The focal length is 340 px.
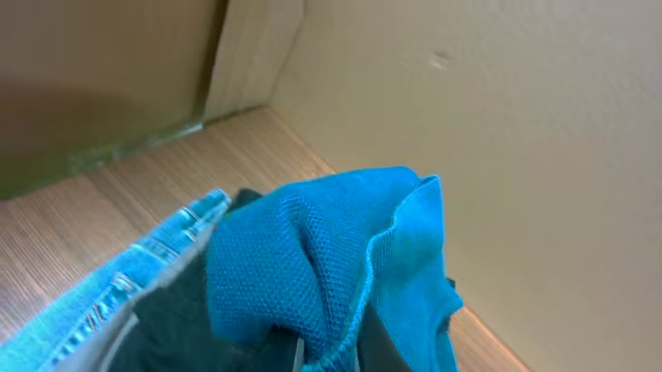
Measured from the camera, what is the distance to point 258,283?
0.262 ft

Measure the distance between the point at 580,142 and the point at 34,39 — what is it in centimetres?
51.6

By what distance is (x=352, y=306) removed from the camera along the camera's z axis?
0.08 metres

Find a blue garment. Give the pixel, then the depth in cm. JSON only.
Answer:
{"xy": [309, 257], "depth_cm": 8.8}

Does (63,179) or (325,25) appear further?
(325,25)

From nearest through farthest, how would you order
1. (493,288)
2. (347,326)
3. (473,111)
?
(347,326) → (473,111) → (493,288)

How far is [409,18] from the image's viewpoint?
0.39 metres

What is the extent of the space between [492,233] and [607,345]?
17.2 cm

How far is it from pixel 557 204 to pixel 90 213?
49.7 centimetres

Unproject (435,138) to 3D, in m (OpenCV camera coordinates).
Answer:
(0.130, -0.060, 0.419)

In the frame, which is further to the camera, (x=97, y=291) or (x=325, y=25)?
(x=325, y=25)

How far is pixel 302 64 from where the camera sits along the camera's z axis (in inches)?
20.20

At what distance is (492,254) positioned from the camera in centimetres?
41.9

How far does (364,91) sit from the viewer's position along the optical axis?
46.2 cm

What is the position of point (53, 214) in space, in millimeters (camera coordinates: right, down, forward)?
(-283, 28, 338)

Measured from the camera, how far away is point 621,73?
29.6cm

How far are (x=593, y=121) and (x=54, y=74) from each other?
523mm

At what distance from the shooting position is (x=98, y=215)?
0.36 metres
